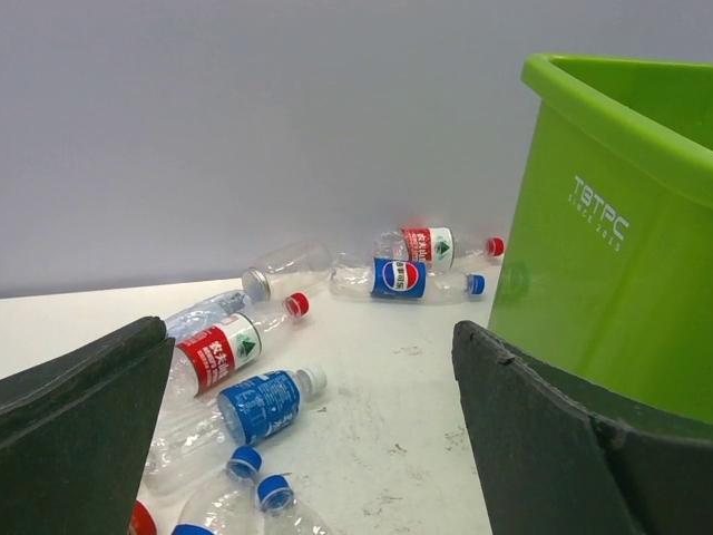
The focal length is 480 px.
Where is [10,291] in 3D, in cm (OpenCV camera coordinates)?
(-50.4, 3.5, 66.4)

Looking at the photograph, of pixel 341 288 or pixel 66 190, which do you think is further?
pixel 341 288

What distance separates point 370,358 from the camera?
636mm

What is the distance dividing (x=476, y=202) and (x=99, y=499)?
779 mm

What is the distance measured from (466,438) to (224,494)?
0.268 meters

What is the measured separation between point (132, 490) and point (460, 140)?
2.326ft

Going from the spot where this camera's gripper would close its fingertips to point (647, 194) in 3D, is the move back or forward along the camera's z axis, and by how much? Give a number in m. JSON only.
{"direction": "forward", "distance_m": 0.135}

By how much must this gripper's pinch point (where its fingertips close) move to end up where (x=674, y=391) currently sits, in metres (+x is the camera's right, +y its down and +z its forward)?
(0.208, 0.057, 0.154)

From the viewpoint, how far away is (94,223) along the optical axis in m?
0.646

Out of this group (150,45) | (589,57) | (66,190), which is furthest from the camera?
(66,190)

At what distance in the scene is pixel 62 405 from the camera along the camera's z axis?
0.086 meters

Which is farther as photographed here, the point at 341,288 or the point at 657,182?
the point at 341,288

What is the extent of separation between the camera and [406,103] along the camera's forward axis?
0.686 m

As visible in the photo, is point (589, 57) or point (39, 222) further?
point (39, 222)

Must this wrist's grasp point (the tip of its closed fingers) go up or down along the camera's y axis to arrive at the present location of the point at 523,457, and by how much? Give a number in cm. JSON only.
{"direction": "down", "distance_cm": 1.9}

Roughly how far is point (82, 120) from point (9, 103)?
0.260 feet

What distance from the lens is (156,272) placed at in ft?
2.351

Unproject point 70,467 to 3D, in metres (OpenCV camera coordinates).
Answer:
(-0.055, 0.039, 0.088)

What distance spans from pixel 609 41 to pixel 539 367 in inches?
30.91

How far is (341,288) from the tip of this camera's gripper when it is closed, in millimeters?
594

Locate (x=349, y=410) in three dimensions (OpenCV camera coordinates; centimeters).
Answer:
(-0.9, 16.7, 56.2)

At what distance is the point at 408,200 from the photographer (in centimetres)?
77.7

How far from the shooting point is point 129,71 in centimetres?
55.9

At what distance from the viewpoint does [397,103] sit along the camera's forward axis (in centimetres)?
68.2

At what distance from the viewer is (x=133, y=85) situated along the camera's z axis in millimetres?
569

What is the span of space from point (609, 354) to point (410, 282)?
0.404m

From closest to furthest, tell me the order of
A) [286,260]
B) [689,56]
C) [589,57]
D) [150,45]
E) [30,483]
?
[30,483] < [589,57] < [150,45] < [286,260] < [689,56]
